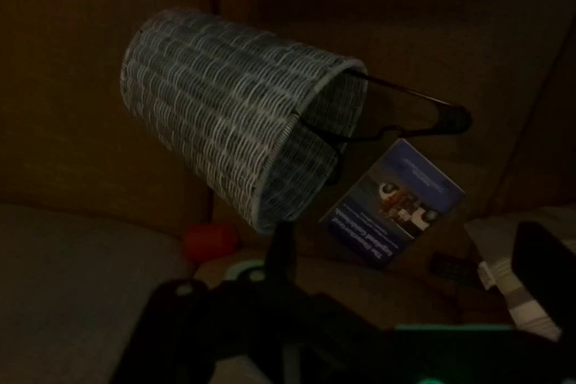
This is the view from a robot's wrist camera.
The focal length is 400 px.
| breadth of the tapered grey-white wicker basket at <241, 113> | 23 cm |
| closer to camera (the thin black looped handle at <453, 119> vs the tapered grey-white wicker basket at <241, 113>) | The tapered grey-white wicker basket |
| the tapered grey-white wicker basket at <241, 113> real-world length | 35 cm |
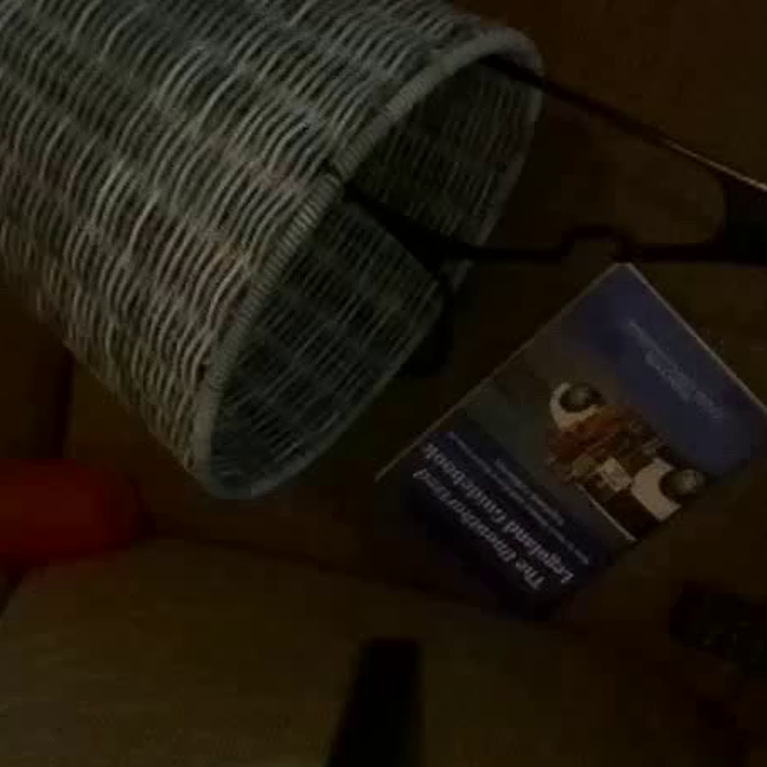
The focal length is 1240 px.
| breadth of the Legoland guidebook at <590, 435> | 16 cm |
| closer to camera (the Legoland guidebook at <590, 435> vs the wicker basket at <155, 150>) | The wicker basket |
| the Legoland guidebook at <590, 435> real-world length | 23 cm |
